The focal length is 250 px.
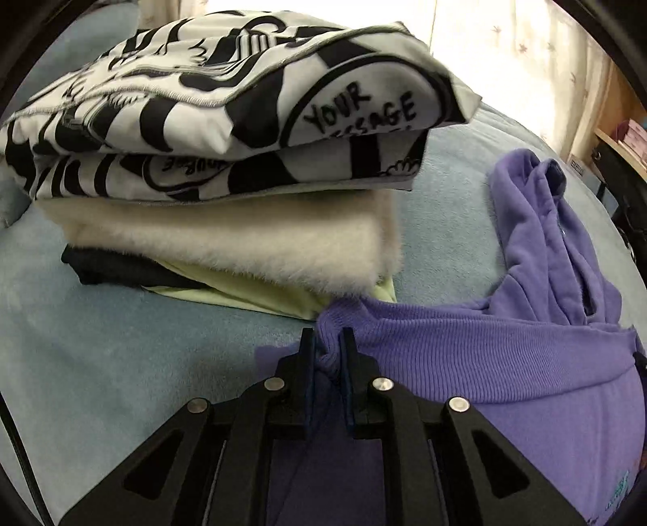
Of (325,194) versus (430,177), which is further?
(430,177)

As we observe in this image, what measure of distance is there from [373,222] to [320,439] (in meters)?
0.096

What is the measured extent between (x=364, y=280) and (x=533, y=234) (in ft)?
0.553

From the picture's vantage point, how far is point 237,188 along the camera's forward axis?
0.089m

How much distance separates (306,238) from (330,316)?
4.0cm

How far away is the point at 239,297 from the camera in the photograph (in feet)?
0.467

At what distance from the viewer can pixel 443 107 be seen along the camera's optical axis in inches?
2.21

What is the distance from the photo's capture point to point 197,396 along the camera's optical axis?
0.354ft

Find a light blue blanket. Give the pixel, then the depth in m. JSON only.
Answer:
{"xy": [121, 364], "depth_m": 0.110}

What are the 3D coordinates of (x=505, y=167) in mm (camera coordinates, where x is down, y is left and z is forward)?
(-123, -211, 210)

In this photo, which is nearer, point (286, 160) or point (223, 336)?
point (286, 160)

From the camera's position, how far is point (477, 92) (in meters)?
0.682

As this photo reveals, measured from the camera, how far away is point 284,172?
86 mm

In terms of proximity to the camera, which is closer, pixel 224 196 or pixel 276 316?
pixel 224 196

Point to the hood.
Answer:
(538, 226)

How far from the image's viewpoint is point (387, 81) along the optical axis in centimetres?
5.1

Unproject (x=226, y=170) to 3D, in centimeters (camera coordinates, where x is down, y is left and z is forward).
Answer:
(-4.0, 3.6, 8.4)

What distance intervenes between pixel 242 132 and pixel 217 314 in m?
0.108

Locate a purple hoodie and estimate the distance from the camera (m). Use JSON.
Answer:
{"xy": [505, 348], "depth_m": 0.114}

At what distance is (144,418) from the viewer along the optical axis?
0.306 feet
